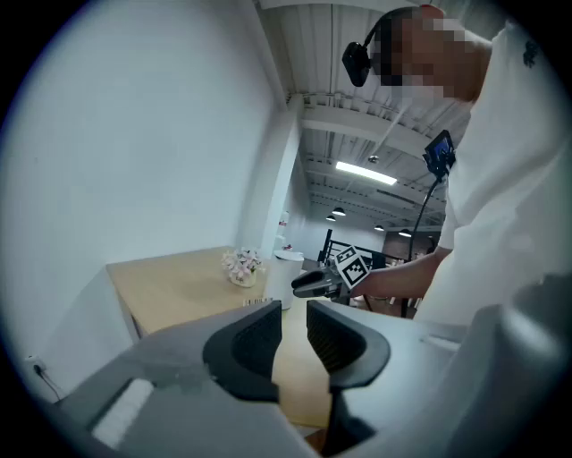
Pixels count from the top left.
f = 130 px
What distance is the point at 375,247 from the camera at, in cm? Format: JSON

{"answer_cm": 384.2}

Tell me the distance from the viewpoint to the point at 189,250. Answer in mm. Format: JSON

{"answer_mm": 778}

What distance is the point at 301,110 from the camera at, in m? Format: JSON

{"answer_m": 1.480}

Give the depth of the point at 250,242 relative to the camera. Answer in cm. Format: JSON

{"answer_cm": 144.7}

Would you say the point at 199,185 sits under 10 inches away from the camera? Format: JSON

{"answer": false}

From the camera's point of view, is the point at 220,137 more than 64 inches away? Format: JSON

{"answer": false}

